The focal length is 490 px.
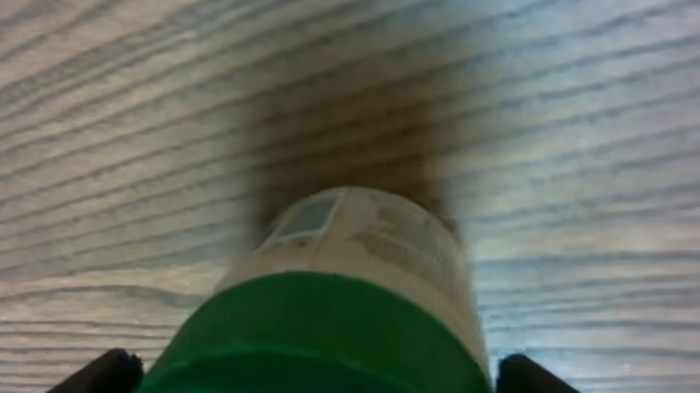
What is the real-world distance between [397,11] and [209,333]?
0.097 m

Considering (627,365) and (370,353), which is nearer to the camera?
(370,353)

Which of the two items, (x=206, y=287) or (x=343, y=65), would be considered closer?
(x=343, y=65)

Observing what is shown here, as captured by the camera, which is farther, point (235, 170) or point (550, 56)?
point (235, 170)

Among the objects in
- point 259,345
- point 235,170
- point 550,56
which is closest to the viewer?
point 259,345

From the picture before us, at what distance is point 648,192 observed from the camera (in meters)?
0.136

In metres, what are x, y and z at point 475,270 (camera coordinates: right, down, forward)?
(0.038, 0.022, 0.149)

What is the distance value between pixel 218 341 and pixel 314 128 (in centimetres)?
8.4

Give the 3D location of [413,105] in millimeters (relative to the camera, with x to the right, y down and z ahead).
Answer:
(18, -25, 137)

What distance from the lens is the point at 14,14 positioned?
0.145m

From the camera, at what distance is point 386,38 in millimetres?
133

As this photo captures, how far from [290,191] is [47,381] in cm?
13.1

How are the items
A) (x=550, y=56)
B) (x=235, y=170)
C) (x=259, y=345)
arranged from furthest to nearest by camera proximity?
(x=235, y=170)
(x=550, y=56)
(x=259, y=345)

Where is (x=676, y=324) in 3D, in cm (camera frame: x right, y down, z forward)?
(9.5, 3.8, 14.5)

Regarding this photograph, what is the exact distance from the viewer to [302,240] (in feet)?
0.328

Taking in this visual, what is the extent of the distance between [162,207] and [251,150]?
0.037 m

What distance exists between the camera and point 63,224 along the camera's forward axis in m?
0.164

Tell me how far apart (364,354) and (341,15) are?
9.6 centimetres

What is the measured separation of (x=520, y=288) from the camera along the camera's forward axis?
0.149 metres

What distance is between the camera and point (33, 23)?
0.145 metres

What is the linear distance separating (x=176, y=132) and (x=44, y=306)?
90 millimetres

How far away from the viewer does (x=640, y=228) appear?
0.456ft

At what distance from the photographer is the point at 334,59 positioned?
0.448ft
